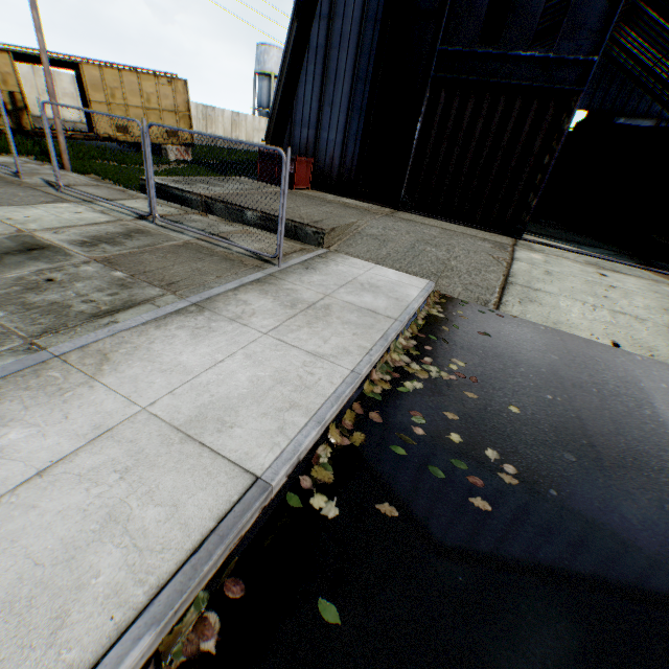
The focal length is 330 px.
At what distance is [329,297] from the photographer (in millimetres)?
6066

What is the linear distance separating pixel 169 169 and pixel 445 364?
17.0 m

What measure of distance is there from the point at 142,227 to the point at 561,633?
31.0 ft

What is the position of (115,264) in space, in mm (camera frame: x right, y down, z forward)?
(-3808, -1209, 5816)

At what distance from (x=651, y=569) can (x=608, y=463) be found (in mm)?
1209

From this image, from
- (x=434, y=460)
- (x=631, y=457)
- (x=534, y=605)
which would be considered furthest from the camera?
(x=631, y=457)

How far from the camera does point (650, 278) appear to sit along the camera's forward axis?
31.4 feet

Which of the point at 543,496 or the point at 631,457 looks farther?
the point at 631,457

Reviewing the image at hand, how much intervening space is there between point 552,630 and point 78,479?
3506 mm

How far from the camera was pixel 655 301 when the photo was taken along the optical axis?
7688 mm

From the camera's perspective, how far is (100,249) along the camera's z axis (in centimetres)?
632

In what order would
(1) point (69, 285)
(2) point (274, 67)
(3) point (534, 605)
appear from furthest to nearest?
(2) point (274, 67), (1) point (69, 285), (3) point (534, 605)

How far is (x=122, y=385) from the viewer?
11.0 feet

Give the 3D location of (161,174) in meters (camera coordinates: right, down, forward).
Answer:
(-7.69, -7.13, 14.87)

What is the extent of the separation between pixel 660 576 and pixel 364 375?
3.13m

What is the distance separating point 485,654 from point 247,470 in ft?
6.56

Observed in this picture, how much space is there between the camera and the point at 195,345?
163 inches

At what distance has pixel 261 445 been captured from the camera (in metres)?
2.98

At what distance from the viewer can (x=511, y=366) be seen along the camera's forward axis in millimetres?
5344

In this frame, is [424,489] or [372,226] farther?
[372,226]

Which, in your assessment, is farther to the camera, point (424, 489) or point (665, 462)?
point (665, 462)

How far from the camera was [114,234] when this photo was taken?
7.14 m

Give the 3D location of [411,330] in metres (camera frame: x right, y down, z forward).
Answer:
(1.33, -0.06, 5.81)
